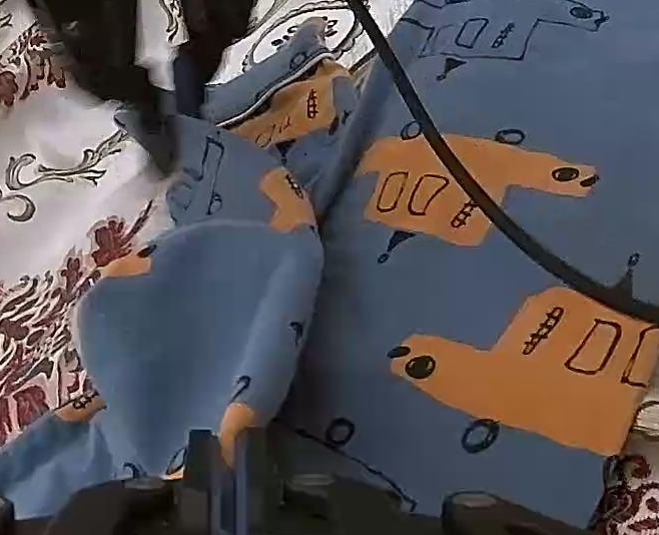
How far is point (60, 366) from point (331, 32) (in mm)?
212

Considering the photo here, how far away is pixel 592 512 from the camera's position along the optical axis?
0.166 meters

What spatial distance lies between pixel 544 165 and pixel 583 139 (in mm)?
16

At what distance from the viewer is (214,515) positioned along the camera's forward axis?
0.331ft

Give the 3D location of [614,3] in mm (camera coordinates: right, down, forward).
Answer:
(113, -100, 261)

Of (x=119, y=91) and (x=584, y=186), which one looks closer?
(x=584, y=186)

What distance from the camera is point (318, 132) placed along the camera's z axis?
0.331 metres

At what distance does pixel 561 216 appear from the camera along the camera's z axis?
0.221 m

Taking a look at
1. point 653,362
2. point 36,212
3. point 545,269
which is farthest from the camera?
point 36,212

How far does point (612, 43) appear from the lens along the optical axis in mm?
250

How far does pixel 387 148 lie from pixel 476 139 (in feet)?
0.129

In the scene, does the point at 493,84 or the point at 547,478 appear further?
the point at 493,84

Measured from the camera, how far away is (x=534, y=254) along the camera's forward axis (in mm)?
218

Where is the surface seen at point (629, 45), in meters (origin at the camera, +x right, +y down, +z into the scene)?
(0.110, -0.078, 0.245)

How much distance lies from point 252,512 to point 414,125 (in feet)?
0.665

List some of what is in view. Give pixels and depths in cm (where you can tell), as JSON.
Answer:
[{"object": "pants", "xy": [517, 136], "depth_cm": 24.8}, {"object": "black cable", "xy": [427, 136]}]

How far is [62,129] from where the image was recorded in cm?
43.8

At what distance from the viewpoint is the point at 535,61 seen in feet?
0.858
